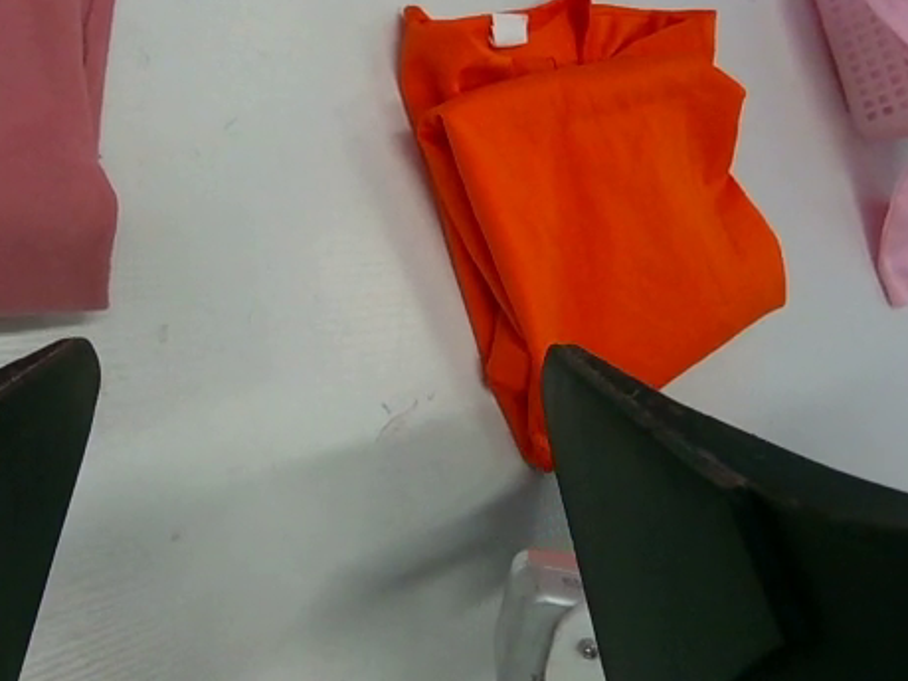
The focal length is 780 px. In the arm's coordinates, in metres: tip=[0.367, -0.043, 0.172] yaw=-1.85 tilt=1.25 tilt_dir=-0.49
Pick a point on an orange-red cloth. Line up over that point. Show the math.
Orange-red cloth: at (602, 228)
Spot straight below the gripper: (94, 427)
Offset right in the image: about 0.231 m
Offset up in the image: about 0.110 m
Image right, in the arm's axes = (cos(yaw), sin(yaw)) = (cos(-1.85), sin(-1.85)) = (-0.276, -0.961)
Image up, in the arm's axes = (-sin(yaw), cos(yaw)) = (0.961, -0.276)
Move = offset right * image right + offset up * image up = 0.231 * (-0.276, -0.961) + 0.110 * (0.961, -0.276) = (0.042, -0.252) m
New position = tip + move = (0.367, -0.043) + (0.042, -0.252) = (0.409, -0.295) m
Distance to move = sqrt(0.042^2 + (-0.252)^2) = 0.255 m
Lined up before the move (within 0.02 m)? 0.255 >= 0.02, so no
